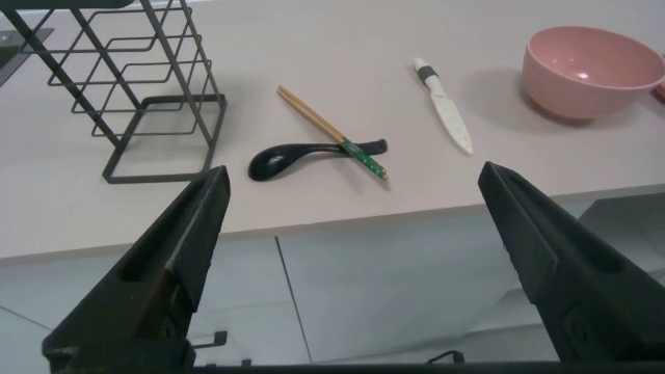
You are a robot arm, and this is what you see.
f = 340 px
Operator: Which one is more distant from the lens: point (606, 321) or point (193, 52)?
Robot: point (193, 52)
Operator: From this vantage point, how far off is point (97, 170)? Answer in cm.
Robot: 40
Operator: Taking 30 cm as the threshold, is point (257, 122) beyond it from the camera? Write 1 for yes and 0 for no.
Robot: 1
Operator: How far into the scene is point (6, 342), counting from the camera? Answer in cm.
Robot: 53
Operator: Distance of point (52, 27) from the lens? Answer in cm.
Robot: 64
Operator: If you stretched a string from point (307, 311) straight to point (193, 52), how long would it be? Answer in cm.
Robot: 49
